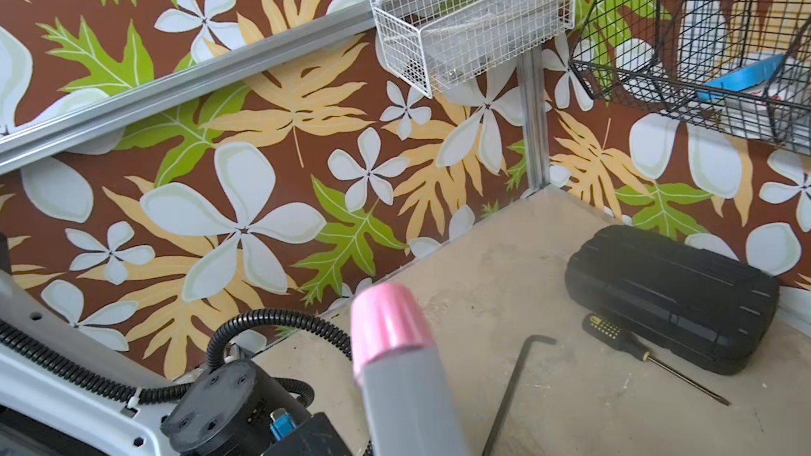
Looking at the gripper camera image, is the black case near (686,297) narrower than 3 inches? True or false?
false
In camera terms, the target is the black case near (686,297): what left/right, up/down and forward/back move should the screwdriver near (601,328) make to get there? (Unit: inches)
3.4 inches to the right, 1.7 inches up, 2.1 inches back
